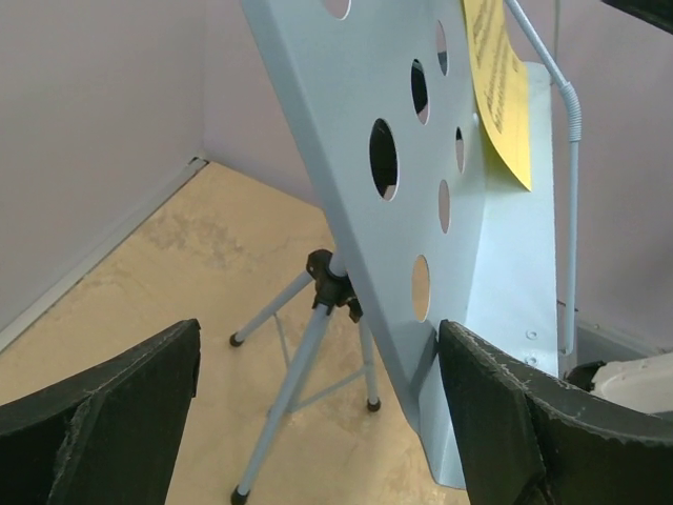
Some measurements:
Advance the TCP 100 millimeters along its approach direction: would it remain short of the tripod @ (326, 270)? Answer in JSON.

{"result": true}

